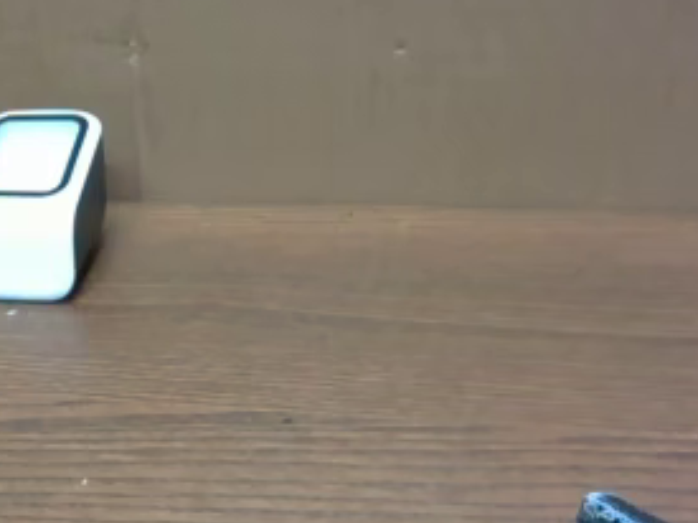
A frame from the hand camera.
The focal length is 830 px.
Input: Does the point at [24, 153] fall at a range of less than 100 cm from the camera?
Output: yes
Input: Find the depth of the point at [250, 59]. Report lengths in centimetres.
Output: That's 60.2 cm.
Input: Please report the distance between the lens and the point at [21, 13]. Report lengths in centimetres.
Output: Its depth is about 58.3 cm.
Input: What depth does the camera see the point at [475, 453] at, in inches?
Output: Its depth is about 15.7 in.
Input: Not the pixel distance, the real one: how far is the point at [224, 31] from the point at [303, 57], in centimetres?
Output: approx 6.0 cm
